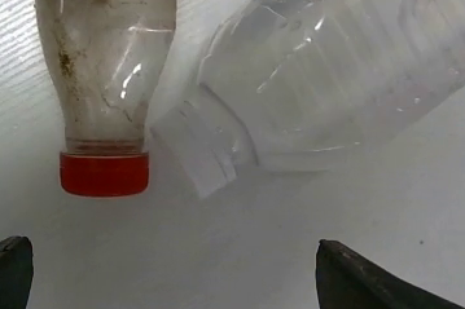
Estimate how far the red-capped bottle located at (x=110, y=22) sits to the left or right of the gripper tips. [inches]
1.1 inches to the left
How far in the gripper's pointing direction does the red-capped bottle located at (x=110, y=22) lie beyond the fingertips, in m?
roughly 0.104 meters
